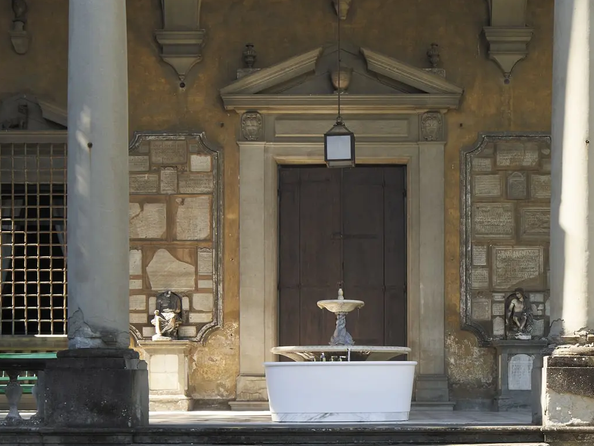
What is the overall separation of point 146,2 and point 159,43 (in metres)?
0.53

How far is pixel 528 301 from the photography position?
1343 centimetres

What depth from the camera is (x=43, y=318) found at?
1398 centimetres

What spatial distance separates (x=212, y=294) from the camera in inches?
538

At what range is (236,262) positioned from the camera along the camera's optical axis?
44.9 ft

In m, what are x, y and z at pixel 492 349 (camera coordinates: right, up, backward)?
(2.25, -1.46, -13.51)

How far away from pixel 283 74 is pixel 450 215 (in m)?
2.52

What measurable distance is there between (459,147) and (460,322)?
2027 mm

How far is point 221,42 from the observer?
551 inches

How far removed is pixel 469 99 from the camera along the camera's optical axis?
1379 centimetres

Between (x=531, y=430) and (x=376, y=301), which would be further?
(x=376, y=301)

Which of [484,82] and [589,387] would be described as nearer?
[589,387]

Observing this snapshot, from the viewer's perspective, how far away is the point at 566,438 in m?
9.57

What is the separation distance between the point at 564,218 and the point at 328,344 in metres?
4.14

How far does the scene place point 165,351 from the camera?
13.4m

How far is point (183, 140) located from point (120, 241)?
3.74 m

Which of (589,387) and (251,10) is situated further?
(251,10)

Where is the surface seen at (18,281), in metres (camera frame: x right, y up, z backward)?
(-3.23, -0.69, -13.87)

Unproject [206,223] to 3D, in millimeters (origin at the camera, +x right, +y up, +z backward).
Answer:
(-1042, -4, -13730)

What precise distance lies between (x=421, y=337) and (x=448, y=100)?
2.76 metres

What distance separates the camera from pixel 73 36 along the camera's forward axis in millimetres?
10311
